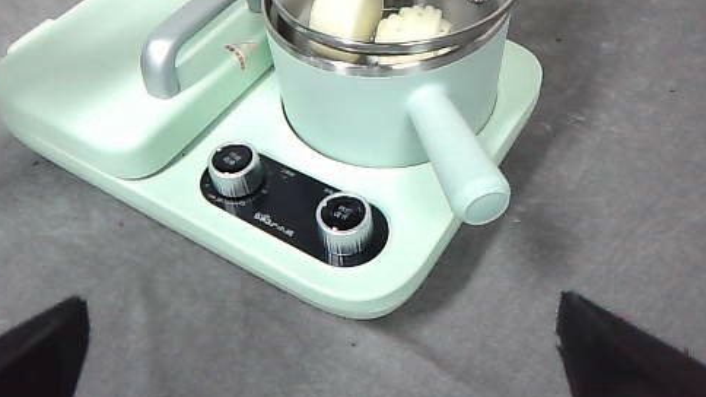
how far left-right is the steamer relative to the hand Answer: 19 millimetres to the right
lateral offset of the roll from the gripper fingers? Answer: 14 millimetres to the right
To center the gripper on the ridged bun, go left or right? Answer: Right
